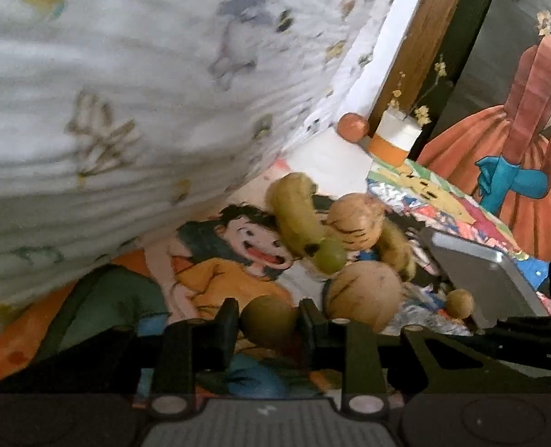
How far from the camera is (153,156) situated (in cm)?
12.7

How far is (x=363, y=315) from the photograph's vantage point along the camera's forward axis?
0.195 meters

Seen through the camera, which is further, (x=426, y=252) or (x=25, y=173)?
(x=426, y=252)

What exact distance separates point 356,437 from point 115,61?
4.42 inches

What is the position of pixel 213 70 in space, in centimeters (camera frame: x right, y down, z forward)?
(-2.6, -6.6, 13.2)

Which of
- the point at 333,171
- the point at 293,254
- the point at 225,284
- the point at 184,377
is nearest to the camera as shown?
the point at 184,377

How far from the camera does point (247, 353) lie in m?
0.172

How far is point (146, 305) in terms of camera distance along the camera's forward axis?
0.166 m

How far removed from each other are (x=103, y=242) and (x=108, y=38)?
0.087m

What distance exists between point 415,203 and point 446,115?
1.630 feet

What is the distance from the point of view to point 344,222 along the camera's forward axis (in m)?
0.287

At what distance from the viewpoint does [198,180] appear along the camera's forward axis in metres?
0.172

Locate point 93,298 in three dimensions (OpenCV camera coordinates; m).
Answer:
(-0.093, 0.039, 0.151)

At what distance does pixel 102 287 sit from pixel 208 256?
7.9cm

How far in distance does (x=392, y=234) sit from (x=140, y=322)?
23.9cm

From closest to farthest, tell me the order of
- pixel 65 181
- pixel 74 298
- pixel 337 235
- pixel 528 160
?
pixel 65 181
pixel 74 298
pixel 337 235
pixel 528 160

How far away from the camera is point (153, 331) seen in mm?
156

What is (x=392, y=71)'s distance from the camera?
24.68 inches

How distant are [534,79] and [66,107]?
1.034 metres

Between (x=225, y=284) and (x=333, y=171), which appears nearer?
(x=225, y=284)

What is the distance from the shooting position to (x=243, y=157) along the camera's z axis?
0.675 feet

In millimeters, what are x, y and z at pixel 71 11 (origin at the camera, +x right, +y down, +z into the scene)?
(-51, -54, 60)
